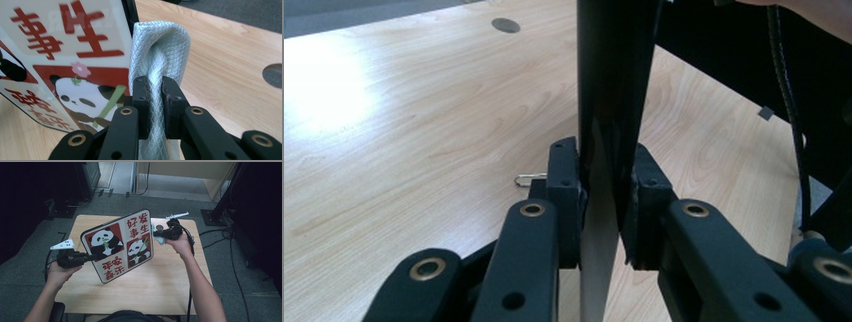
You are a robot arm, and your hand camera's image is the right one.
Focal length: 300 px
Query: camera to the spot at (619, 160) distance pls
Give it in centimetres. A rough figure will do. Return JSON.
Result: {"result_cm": 8}
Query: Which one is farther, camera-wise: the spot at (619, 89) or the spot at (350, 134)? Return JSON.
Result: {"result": "spot at (350, 134)"}
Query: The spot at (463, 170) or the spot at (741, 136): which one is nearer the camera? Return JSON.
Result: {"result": "spot at (463, 170)"}
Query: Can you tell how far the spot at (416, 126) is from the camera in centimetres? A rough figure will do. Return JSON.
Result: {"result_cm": 32}
